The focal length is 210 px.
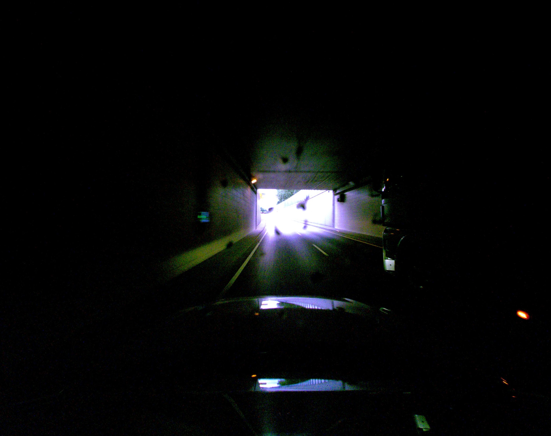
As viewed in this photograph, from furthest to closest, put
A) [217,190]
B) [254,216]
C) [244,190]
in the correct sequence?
1. [254,216]
2. [244,190]
3. [217,190]

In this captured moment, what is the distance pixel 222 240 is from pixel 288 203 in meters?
63.9

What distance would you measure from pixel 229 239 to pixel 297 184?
38.6 ft

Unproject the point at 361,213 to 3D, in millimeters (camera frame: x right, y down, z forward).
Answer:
(6435, -281, 16163)

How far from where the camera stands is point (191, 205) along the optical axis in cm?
556

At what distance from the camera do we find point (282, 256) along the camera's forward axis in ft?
26.8

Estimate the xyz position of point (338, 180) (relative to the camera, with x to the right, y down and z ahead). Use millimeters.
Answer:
(5135, -3098, 17969)

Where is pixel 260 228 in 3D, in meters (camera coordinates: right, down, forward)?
(-2.26, 1.41, 24.28)

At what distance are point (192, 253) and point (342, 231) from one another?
582 inches

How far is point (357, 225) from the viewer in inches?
672

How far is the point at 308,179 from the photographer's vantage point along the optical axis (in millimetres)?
17797

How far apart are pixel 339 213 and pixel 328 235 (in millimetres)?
5819

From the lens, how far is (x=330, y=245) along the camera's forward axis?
10.7 metres

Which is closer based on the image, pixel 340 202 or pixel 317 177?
pixel 317 177

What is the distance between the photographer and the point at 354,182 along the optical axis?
17.6m

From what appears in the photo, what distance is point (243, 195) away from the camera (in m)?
14.0

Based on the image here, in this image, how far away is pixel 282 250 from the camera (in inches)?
371

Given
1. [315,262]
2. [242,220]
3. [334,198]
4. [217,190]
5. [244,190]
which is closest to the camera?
[315,262]

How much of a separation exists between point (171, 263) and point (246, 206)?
36.8 ft

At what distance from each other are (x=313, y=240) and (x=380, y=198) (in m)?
8.48

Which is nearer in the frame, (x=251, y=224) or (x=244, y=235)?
(x=244, y=235)

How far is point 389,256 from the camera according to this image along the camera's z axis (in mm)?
4342
